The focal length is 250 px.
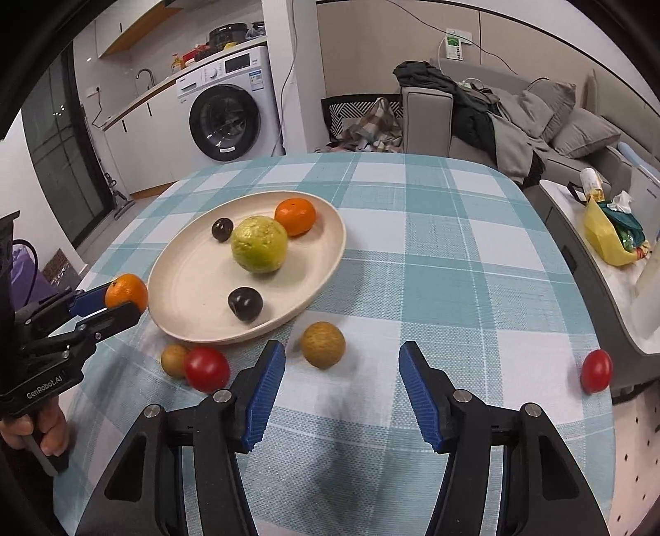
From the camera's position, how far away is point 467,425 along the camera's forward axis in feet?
0.198

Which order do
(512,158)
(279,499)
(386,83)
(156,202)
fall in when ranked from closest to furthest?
(279,499) < (156,202) < (512,158) < (386,83)

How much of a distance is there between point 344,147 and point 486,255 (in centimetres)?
146.5

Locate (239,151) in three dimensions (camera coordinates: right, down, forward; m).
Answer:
(-0.570, -0.750, 1.191)

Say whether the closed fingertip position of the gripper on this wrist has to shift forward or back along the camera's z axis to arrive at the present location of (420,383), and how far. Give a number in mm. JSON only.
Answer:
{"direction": "back", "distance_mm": 43}

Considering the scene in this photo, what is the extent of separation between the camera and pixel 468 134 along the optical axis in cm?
76.6

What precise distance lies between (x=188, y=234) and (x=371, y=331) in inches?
8.91

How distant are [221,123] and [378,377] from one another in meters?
1.617

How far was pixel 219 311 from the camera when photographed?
7.50 inches

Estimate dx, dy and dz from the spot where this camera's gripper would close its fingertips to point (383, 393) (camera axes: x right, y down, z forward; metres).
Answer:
(0.024, 0.028, 0.010)

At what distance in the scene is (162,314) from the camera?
17.5 centimetres

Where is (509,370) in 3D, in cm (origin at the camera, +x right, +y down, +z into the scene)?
(11.2, 5.7, 13.5)

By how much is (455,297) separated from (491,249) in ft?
0.258

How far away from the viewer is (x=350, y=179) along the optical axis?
13.04 inches

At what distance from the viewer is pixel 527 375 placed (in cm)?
12.9

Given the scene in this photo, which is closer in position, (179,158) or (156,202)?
(156,202)

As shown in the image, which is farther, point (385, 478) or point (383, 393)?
point (383, 393)

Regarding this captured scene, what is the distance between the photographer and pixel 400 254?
0.717 feet

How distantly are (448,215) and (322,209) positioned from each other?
0.448 feet

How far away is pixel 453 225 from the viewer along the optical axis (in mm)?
241

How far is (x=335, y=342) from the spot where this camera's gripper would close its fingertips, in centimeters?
1.4

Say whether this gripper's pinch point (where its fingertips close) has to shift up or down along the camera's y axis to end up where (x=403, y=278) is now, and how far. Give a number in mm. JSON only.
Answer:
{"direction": "up", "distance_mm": 42}

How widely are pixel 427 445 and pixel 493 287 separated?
13.6cm

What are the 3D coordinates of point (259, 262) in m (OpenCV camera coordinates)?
(-0.063, -0.017, 0.186)

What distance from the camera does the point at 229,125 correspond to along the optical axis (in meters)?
1.169

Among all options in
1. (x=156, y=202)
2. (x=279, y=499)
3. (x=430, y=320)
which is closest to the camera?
(x=279, y=499)

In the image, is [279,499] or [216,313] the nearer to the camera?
[279,499]
